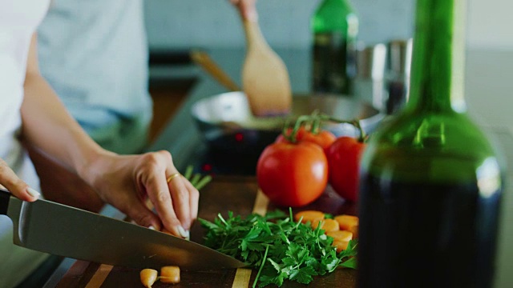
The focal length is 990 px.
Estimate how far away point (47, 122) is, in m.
1.16
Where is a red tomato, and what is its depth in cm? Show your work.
Position in the image: (292, 173)
Endpoints: (256, 174), (327, 172)
Size in pixels = √((327 - 256)² + (174 - 172)²) = 71 px
Actual size ≈ 7.8 cm
Distance = focal length × actual size / size in pixels = 990 × 7.8 / 71 = 108.8 cm
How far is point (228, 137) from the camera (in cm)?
126.0
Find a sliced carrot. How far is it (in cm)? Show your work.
Position in the image: (327, 225)
Endpoints: (312, 224), (338, 226)
Size in pixels = √((338 - 312)² + (226 - 224)²) = 26 px
Actual size ≈ 2.7 cm
Distance = focal length × actual size / size in pixels = 990 × 2.7 / 26 = 102.8 cm
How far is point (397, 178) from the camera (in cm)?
68.4
